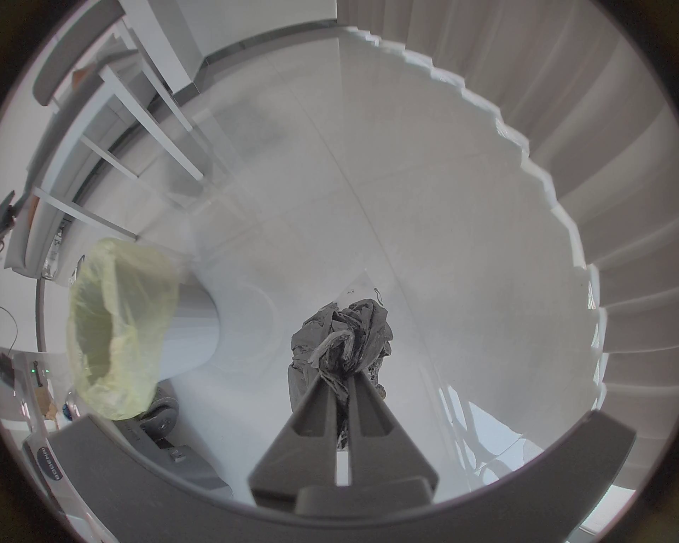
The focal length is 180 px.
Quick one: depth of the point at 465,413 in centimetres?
approximately 36.6 cm
